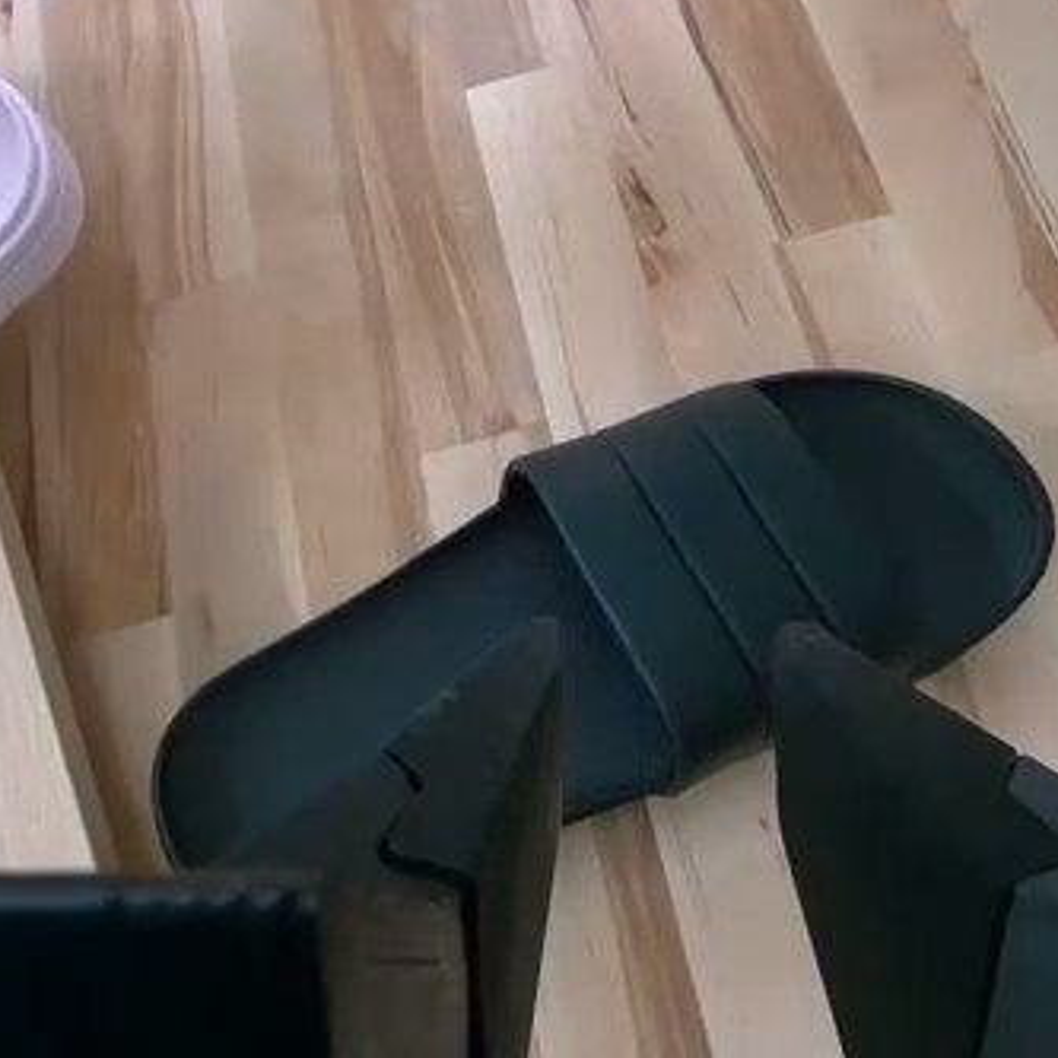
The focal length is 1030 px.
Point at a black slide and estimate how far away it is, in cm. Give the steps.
Pixel: (811, 497)
Edge pixels: (152, 789), (1028, 465)
Size in the image = √((1028 - 152)² + (789 - 465)²) = 934 px
Real size ≈ 25.7 cm
Distance from the camera = focal length · real size / size in the image = 1030 · 25.7 / 934 = 28.3 cm
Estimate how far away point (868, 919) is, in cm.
7.8
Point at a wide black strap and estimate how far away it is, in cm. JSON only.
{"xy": [719, 548], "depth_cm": 25.6}
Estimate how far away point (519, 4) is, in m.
0.406
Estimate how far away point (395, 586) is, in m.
0.298
